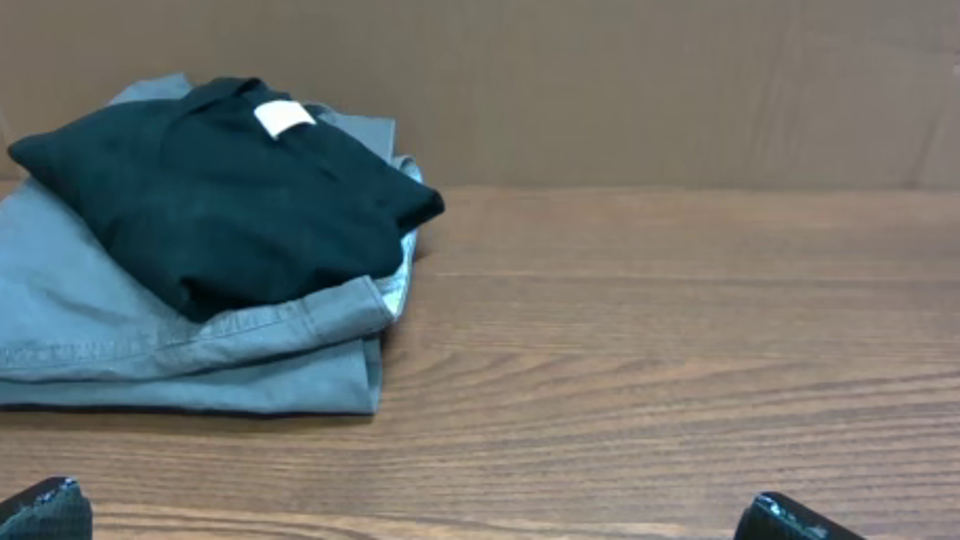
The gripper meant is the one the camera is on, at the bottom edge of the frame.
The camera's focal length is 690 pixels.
Looking down the gripper's axis, how far ahead of the tips is the dark garment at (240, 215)? Roughly is fine.
Answer: 269mm
The gripper needs to line up with the dark garment; what side-to-side move does that take? Roughly is fine.
Answer: 95mm left
